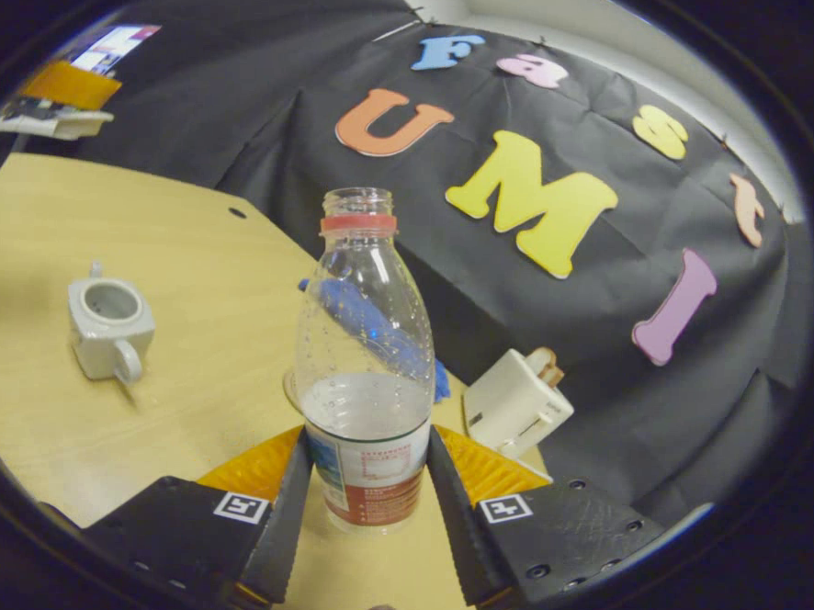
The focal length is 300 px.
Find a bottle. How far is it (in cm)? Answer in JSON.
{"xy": [366, 336], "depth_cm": 10.4}
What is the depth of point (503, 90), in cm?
64.1
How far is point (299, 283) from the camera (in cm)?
59.0
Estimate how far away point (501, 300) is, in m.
0.602
